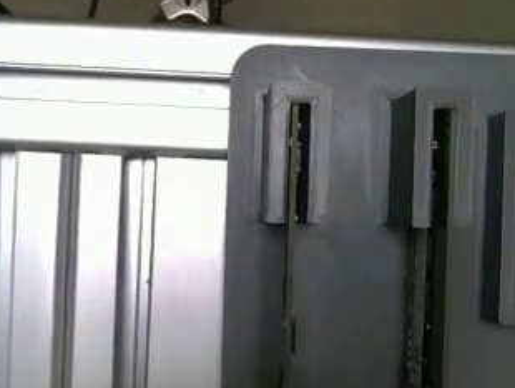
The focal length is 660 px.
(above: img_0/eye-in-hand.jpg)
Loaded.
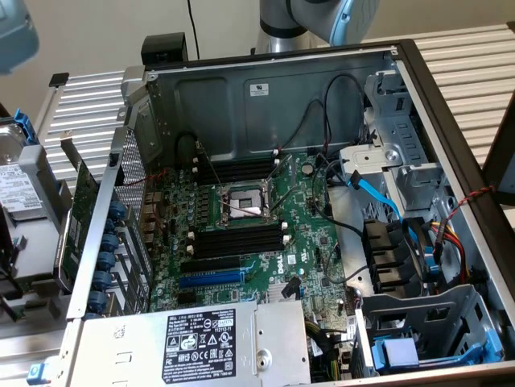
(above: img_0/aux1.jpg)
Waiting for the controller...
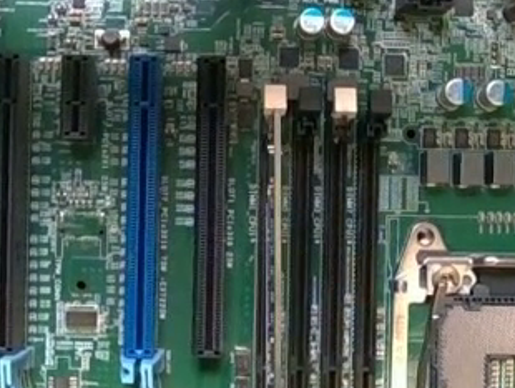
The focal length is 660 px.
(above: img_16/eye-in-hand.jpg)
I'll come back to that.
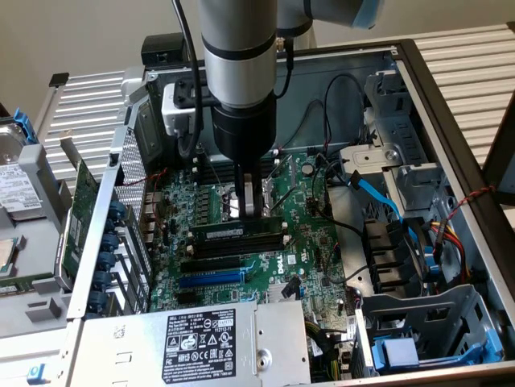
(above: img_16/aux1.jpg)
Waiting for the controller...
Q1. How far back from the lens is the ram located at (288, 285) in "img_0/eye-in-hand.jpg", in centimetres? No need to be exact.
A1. 17 centimeters.

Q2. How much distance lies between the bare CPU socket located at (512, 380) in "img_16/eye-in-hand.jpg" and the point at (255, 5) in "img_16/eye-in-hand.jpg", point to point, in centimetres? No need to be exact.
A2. 14 centimeters.

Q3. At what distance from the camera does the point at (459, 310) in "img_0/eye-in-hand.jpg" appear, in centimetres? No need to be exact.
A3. 19 centimeters.

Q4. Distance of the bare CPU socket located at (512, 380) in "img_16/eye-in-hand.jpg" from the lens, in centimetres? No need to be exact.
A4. 21 centimeters.

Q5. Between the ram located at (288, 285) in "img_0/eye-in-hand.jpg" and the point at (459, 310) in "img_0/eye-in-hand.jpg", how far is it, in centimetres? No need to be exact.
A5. 5 centimeters.

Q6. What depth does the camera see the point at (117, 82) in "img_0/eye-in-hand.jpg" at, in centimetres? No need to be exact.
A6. 19 centimeters.

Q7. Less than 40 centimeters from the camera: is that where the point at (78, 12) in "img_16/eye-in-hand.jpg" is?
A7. Yes.

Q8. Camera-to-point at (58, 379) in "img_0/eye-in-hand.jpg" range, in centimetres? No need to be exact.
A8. 19 centimeters.

